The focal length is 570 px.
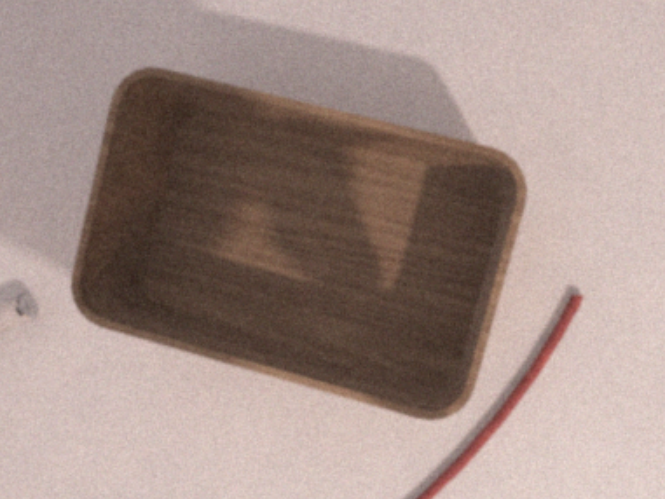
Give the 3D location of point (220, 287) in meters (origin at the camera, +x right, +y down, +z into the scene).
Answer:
(-0.041, 0.015, 0.217)

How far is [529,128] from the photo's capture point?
20.0 cm

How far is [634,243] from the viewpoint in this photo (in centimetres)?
19.2

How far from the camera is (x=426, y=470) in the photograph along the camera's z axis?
20.3 cm

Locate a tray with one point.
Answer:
(297, 241)

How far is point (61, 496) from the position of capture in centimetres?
23.0

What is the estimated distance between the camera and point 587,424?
0.193 meters

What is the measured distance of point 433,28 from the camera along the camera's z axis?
20.8 cm

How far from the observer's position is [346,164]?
0.209 metres

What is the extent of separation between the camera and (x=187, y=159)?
22.1 cm

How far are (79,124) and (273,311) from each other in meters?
0.105

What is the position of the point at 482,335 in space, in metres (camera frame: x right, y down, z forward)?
(0.044, 0.025, 0.160)
